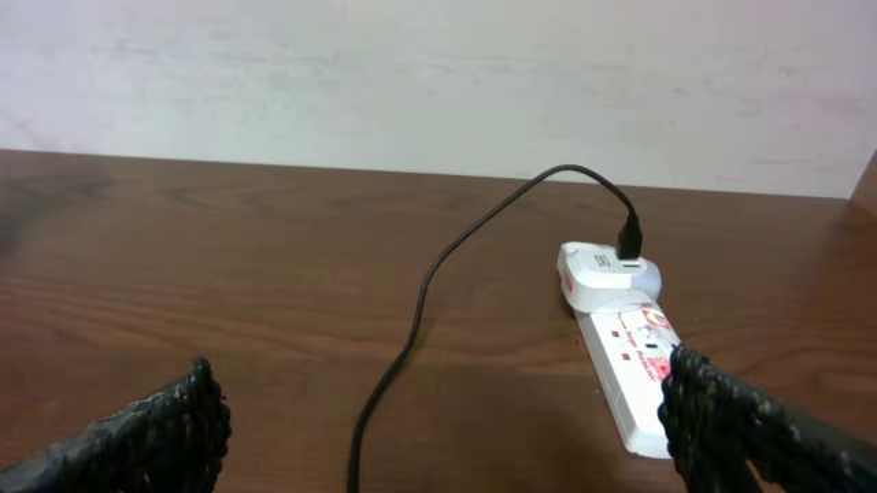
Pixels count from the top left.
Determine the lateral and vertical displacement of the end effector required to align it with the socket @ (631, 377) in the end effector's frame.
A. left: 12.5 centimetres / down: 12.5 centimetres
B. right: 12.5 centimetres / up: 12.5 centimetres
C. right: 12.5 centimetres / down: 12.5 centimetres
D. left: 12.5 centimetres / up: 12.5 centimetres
C
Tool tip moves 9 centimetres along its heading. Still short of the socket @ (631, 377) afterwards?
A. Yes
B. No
A
